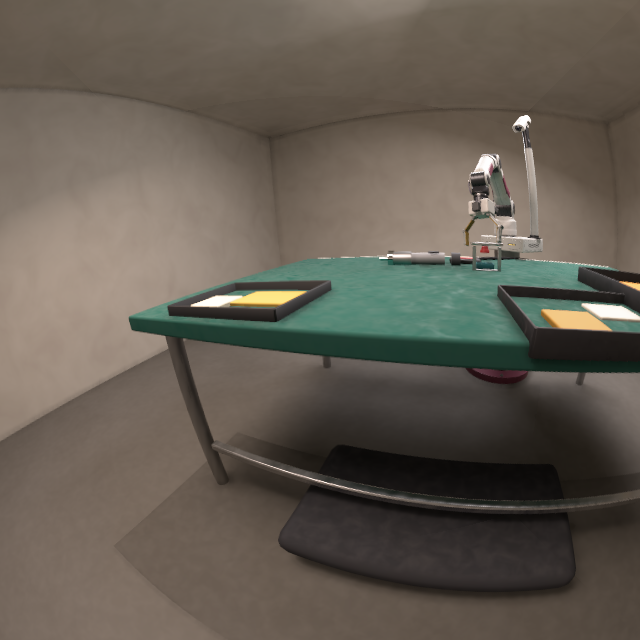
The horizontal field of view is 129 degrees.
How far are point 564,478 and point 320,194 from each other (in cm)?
413.1

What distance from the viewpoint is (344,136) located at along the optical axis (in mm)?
3451

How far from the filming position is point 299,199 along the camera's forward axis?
4034 mm

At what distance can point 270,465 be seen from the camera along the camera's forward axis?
0.821 meters

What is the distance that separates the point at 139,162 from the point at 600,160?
5504 mm

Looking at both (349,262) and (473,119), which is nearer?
(349,262)

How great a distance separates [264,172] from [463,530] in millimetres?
4540

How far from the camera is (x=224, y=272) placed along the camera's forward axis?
3.341m

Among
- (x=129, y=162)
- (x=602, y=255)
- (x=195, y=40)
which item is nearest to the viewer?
(x=195, y=40)

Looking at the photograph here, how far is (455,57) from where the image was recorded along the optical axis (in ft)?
5.180

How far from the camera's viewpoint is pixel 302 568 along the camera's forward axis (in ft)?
2.109

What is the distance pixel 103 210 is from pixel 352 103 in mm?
3013

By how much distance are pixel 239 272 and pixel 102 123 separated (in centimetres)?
248.1

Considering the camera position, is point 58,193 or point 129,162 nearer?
point 58,193

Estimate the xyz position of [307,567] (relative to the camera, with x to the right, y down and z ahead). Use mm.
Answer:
(-39, 764, 646)

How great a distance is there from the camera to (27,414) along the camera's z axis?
48.52 inches

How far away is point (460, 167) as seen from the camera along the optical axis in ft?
9.828

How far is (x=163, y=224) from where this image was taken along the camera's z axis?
8.006ft

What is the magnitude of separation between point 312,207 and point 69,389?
3769mm

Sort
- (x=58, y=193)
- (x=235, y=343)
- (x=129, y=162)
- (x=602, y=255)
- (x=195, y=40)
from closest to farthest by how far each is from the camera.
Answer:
(x=235, y=343) → (x=195, y=40) → (x=58, y=193) → (x=129, y=162) → (x=602, y=255)

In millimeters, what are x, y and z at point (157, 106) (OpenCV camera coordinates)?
(-1684, -2213, 2026)

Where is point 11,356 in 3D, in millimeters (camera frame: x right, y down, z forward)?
(-2198, 260, 1155)
